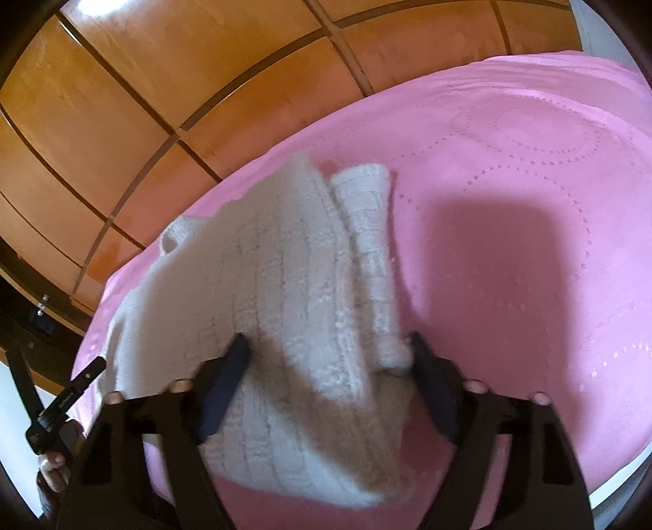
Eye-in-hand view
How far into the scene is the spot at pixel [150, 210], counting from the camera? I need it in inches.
Roughly 21.8 in
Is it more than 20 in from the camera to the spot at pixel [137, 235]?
Yep
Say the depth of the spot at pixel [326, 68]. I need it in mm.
Roughly 343 mm
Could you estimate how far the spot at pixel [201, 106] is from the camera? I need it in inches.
Roughly 14.7 in
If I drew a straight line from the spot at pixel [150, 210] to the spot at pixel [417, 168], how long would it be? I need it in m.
Roughly 0.672 m
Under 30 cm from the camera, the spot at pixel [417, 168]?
Yep
